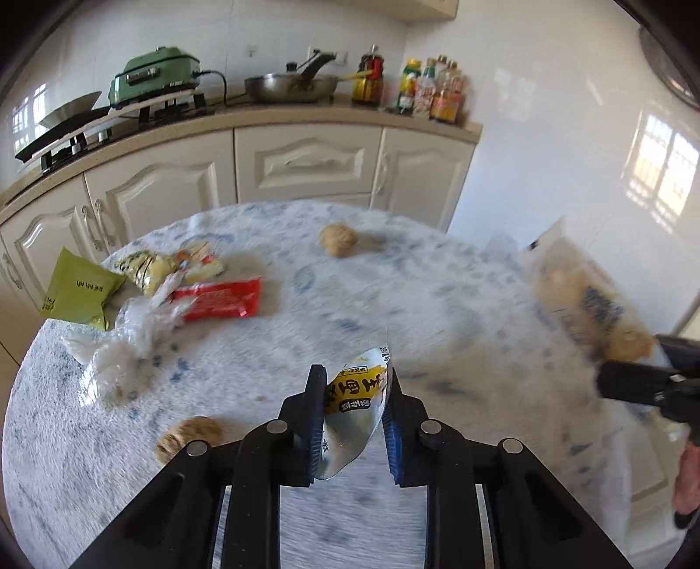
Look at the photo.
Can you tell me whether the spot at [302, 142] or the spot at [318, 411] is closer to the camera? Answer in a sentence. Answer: Comparing the spot at [302, 142] and the spot at [318, 411], the smaller distance from the camera belongs to the spot at [318, 411].
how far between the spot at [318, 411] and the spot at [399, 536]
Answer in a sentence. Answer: Measured point to point, the spot at [318, 411] and the spot at [399, 536] are 85 mm apart.
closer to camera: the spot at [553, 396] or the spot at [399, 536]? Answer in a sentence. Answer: Looking at the spot at [553, 396] and the spot at [399, 536], the camera sits closer to the spot at [399, 536].
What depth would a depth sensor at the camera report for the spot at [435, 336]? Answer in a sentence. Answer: From the look of it, the spot at [435, 336] is 188 mm from the camera.
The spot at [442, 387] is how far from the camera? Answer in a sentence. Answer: The range from the camera to the spot at [442, 387] is 159 mm.
